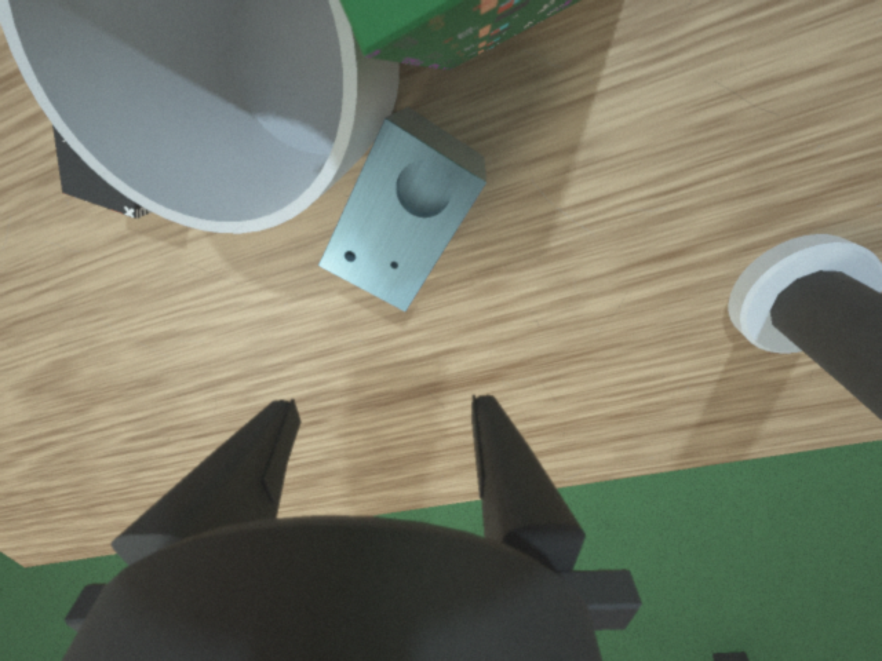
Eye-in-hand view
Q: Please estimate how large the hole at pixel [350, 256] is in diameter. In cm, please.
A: 0.7
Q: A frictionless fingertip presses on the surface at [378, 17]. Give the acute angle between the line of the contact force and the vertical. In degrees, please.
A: 0
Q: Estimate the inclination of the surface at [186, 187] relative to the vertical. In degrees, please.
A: 1
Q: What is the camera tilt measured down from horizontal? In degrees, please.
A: 58
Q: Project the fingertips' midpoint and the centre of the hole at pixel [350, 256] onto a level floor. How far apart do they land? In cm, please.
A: 5.1
